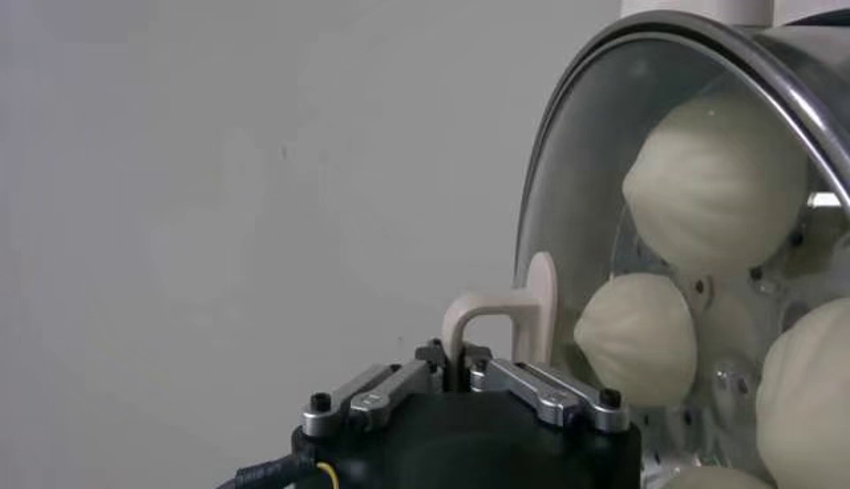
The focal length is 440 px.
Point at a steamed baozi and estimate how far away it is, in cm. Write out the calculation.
Position in the image: (635, 340)
Edges: (595, 371), (688, 314)
Apparent span = √((688 - 595)² + (371 - 314)²) = 109 px
Real span ≈ 6.0 cm
Distance = focal length · real span / apparent span = 440 · 6.0 / 109 = 24.2 cm
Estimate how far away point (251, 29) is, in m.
0.485
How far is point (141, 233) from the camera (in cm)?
51.5
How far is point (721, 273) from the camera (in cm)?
19.7
